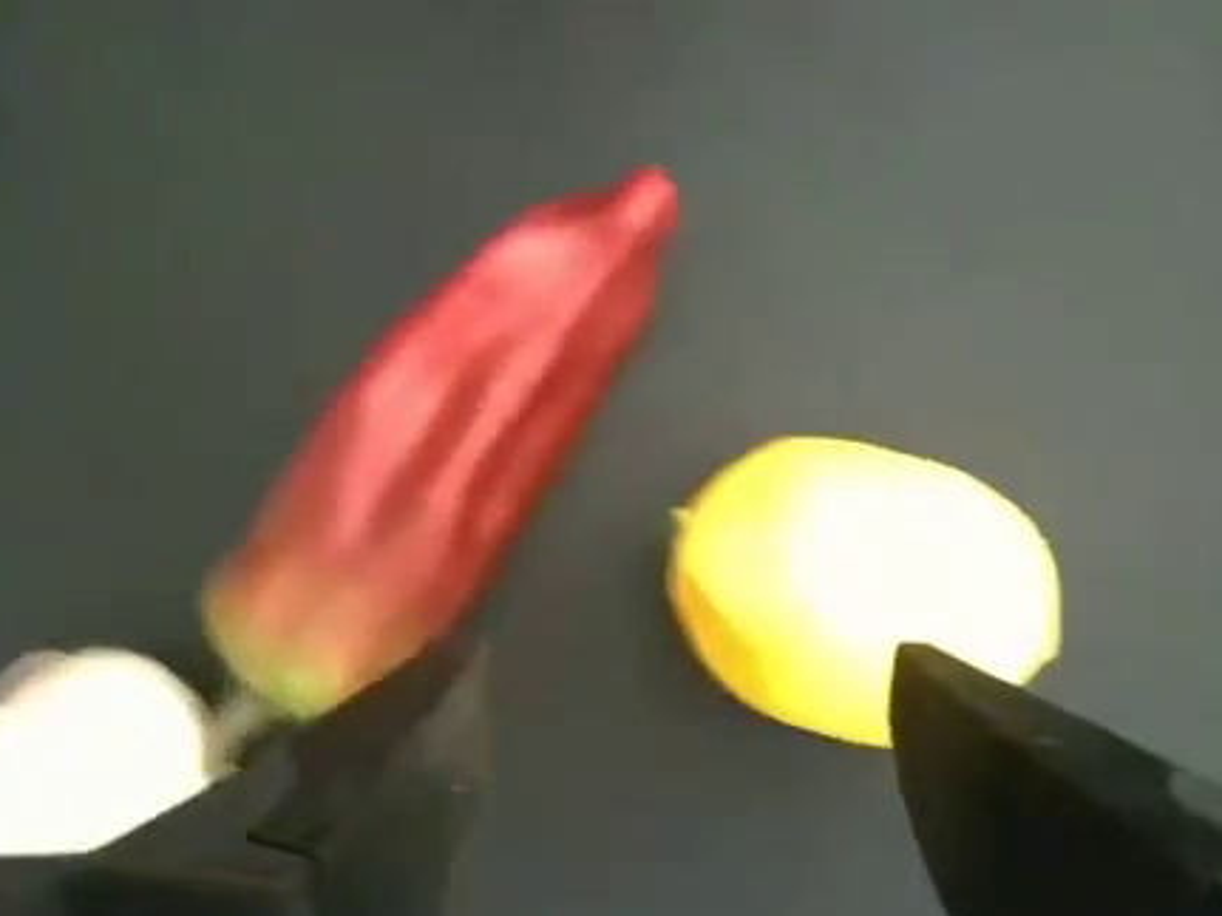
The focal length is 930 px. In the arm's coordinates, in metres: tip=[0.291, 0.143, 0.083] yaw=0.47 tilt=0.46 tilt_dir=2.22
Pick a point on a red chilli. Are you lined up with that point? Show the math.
Red chilli: pixel (457, 426)
Going straight down, the gripper lands at: (703, 649)
Error right in the image ≈ -0.046 m
Error up in the image ≈ 0.040 m
Image right, in the arm's axes = (cos(yaw), sin(yaw)) = (cos(0.47), sin(0.47)) = (0.892, 0.453)
Image up, in the arm's axes = (-sin(yaw), cos(yaw)) = (-0.453, 0.892)
Move = error right × image right + error up × image up = -0.046 × (0.892, 0.453) + 0.040 × (-0.453, 0.892) = (-0.059, 0.015) m
Goal = tip + move = (0.291, 0.143) + (-0.059, 0.015) = (0.232, 0.158) m
Length of the move = √((-0.059)² + 0.015²) = 0.061 m
Lined up (within 0.02 m)? 0.061 ≥ 0.02, so no
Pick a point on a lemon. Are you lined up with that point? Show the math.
Lemon: pixel (866, 579)
Going straight down, the gripper lands at: (703, 649)
Error right in the image ≈ 0.027 m
Error up in the image ≈ 0.011 m
Image right, in the arm's axes = (cos(yaw), sin(yaw)) = (cos(0.47), sin(0.47)) = (0.892, 0.453)
Image up, in the arm's axes = (-sin(yaw), cos(yaw)) = (-0.453, 0.892)
Move = error right × image right + error up × image up = 0.027 × (0.892, 0.453) + 0.011 × (-0.453, 0.892) = (0.019, 0.022) m
Goal = tip + move = (0.291, 0.143) + (0.019, 0.022) = (0.310, 0.165) m
Length of the move = √(0.019² + 0.022²) = 0.029 m
Lined up (within 0.02 m)? 0.029 ≥ 0.02, so no
